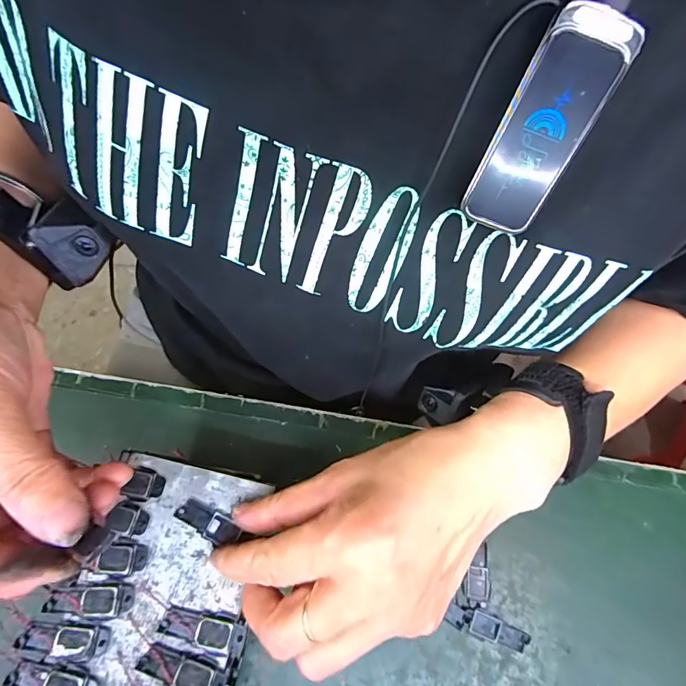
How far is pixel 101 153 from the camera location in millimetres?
176

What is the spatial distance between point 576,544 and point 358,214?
25.7cm

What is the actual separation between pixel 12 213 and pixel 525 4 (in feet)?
0.821

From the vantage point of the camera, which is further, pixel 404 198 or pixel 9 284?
pixel 9 284

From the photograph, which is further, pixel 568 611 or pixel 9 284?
pixel 568 611

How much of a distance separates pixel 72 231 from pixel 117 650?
0.199 metres

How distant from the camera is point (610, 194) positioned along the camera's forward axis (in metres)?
0.159

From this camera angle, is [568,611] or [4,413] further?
[568,611]

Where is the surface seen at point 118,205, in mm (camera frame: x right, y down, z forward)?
(-97, -60, 188)

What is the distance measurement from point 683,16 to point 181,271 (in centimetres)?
21.2

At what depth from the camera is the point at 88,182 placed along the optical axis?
0.616 feet

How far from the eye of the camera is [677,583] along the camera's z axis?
0.277 metres

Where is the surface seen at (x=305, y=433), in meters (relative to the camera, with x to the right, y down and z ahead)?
(-0.026, 0.064, 0.304)

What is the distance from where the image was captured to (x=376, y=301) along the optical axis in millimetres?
199

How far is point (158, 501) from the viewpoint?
22.9 centimetres

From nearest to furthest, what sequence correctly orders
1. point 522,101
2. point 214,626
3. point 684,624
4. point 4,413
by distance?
point 522,101
point 4,413
point 214,626
point 684,624

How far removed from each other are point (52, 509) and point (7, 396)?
46mm

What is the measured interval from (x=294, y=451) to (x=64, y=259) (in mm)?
178

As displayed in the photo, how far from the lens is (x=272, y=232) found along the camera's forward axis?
0.622 feet

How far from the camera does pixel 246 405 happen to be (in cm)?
31.0

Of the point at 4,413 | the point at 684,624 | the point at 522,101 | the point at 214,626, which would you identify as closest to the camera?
the point at 522,101

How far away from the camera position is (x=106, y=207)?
19.1 cm

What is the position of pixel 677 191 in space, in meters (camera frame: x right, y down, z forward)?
(0.123, -0.055, 0.160)
